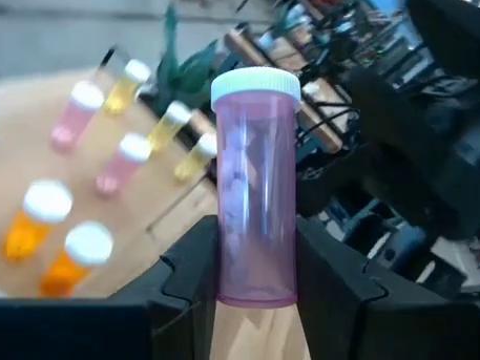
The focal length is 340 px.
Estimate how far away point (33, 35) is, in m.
1.991
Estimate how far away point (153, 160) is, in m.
0.401
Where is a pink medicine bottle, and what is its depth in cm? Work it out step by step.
Pixel: (254, 91)
Edges: (255, 67), (255, 306)
Size in the image = 306 - 67 = 239 px
Physical size ≈ 7.0 cm
Depth = focal length · physical size / size in the image = 340 · 7.0 / 239 = 10.0 cm
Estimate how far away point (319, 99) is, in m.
1.816
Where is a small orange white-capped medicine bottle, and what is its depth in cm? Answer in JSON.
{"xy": [84, 255], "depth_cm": 20.6}
